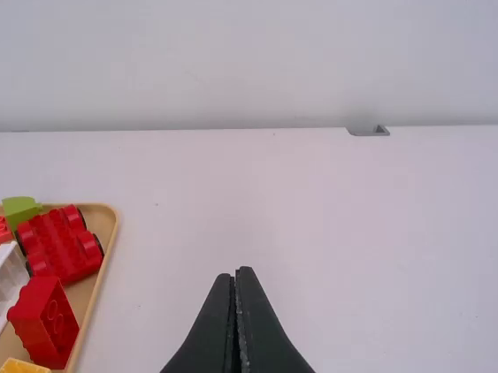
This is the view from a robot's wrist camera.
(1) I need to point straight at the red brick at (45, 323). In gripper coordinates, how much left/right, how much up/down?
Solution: Move 12.4 centimetres left and 12.1 centimetres down.
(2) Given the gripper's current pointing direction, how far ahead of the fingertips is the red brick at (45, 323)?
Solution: 8.7 centimetres ahead.
